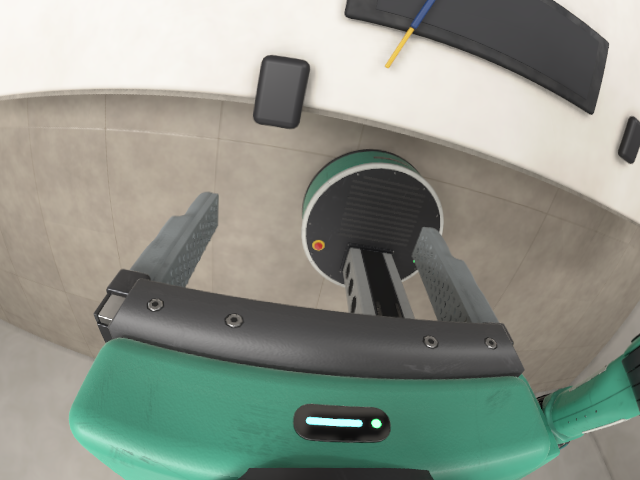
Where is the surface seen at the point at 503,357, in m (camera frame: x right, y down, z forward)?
(0.052, 0.033, 0.072)

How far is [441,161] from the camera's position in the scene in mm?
1311

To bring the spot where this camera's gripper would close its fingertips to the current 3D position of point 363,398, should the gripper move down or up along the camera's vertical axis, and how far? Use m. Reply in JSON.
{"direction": "down", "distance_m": 0.040}

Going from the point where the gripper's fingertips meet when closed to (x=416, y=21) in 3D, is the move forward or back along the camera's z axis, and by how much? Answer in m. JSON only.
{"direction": "forward", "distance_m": 0.220}

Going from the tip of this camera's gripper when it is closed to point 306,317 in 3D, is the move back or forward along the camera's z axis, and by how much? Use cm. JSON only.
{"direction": "back", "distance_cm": 8.9}

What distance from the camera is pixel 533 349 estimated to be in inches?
85.01

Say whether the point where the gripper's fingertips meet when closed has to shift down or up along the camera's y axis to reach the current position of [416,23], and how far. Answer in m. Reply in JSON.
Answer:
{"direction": "up", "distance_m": 0.333}

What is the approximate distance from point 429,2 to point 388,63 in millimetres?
131

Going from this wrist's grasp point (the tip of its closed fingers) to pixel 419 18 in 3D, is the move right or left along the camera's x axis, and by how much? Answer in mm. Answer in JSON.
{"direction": "right", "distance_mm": 156}

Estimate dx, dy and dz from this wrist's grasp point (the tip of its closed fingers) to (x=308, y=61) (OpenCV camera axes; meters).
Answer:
(-0.019, -0.283, 0.281)

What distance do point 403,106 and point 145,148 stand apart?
4.019 feet

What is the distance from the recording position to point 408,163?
1.224m

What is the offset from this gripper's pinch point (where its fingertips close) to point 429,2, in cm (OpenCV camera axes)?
(17.3, -36.8, 20.1)

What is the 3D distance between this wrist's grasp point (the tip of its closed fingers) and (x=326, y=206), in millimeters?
967

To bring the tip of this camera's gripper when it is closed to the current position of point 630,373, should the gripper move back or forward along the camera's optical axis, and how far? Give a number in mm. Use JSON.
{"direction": "forward", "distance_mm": 31}

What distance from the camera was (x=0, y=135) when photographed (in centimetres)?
107.0

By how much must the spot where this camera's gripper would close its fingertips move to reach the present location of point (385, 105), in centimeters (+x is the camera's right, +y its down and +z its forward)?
(11.2, -22.3, 32.2)

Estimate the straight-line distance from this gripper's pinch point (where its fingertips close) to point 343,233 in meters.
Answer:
1.024

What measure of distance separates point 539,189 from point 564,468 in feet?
9.504

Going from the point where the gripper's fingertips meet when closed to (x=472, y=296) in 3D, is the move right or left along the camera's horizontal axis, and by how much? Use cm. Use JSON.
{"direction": "right", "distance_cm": 6.2}
